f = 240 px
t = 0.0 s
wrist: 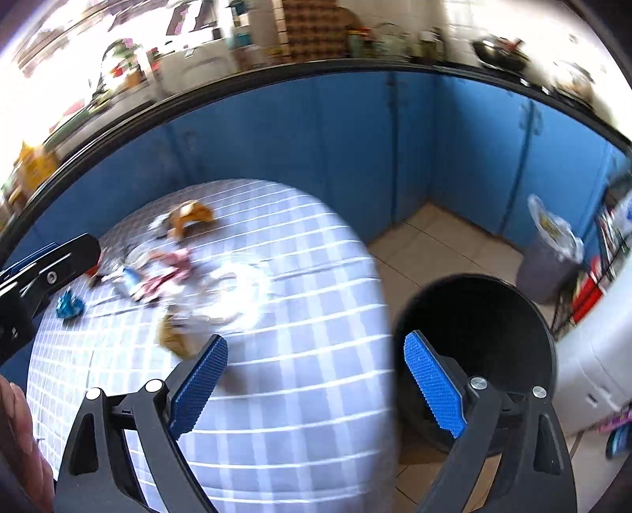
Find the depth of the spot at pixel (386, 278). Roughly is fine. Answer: Roughly 96 cm.
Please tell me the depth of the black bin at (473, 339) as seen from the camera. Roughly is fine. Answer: Roughly 32 cm.
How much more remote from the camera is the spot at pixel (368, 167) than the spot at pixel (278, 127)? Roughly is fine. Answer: Roughly 28 cm.
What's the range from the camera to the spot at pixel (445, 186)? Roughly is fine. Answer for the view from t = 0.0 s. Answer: Roughly 110 cm.
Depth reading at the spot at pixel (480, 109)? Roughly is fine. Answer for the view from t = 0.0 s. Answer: Roughly 68 cm.
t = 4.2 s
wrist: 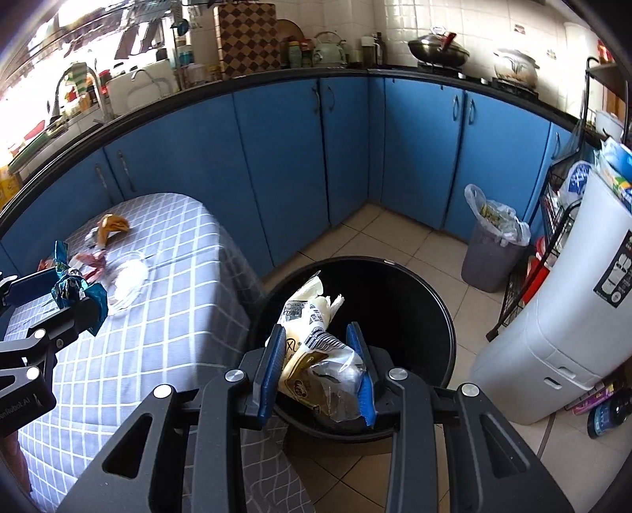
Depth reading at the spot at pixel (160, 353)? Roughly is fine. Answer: Roughly 16 cm.
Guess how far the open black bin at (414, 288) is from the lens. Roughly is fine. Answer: Roughly 28 cm.
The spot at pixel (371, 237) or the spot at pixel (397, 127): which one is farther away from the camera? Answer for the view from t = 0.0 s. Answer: The spot at pixel (371, 237).
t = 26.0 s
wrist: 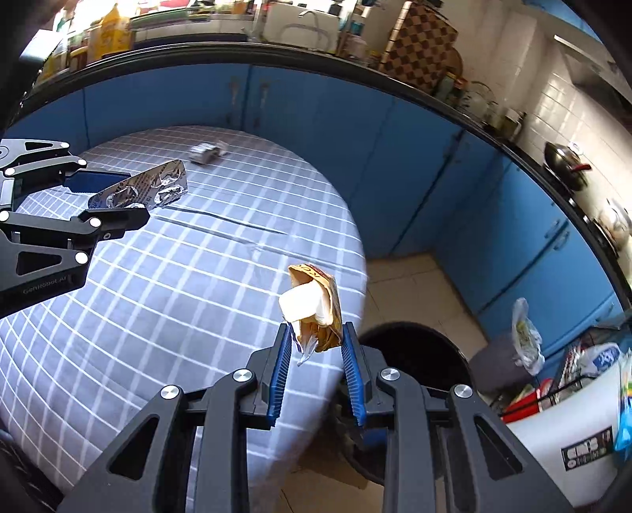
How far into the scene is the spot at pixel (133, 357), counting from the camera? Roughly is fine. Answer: Roughly 14 cm.
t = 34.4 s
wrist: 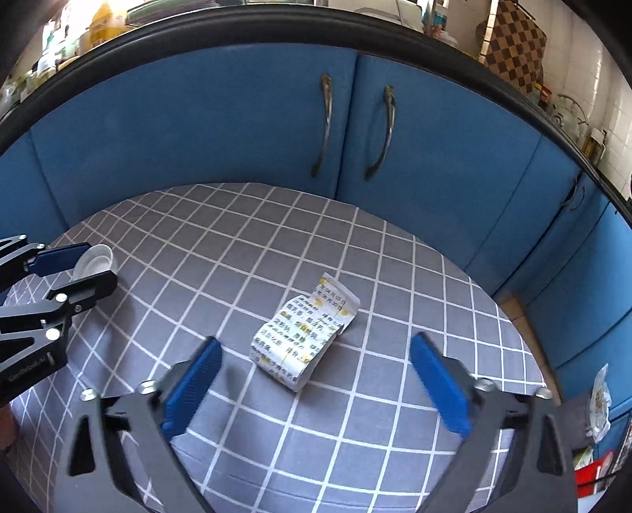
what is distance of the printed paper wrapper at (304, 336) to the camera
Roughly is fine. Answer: Roughly 11 cm.
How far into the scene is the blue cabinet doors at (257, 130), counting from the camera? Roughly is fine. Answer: Roughly 20 cm.
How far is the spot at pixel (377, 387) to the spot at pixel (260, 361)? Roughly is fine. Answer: Roughly 6 cm.
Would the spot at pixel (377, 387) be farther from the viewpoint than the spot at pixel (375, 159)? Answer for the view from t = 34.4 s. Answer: No.
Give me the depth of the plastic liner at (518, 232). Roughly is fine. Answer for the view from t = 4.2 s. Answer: Roughly 66 cm.
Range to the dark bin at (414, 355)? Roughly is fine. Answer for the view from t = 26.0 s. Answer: Roughly 34 cm.
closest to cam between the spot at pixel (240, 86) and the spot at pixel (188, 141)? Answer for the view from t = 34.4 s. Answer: The spot at pixel (240, 86).
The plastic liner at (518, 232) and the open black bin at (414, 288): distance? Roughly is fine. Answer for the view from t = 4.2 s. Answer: Roughly 75 cm.
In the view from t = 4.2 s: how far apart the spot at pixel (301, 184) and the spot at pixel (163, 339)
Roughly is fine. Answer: Roughly 84 cm.
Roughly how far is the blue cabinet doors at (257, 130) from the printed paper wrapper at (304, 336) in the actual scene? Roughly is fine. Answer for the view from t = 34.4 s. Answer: Roughly 19 cm.
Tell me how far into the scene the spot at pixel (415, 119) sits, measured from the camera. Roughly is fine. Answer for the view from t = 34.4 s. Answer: Roughly 22 cm.
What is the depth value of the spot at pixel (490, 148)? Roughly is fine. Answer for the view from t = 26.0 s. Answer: Roughly 77 cm.
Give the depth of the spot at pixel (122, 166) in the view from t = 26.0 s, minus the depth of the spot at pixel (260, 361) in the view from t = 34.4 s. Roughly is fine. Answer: 16 cm.
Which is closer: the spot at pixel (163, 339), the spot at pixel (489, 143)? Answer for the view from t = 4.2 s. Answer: The spot at pixel (163, 339).
